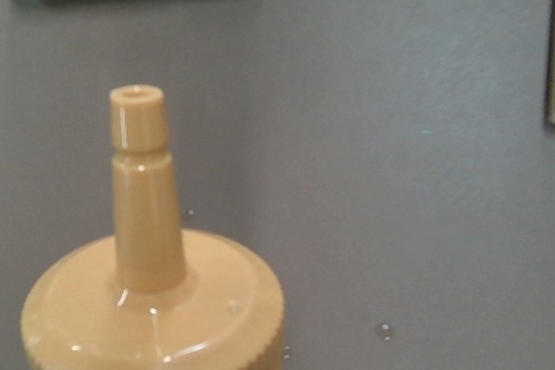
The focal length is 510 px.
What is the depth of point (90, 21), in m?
0.387
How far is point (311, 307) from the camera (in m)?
0.344
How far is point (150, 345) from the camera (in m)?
0.086
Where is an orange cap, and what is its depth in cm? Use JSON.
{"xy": [151, 328], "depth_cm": 8.9}
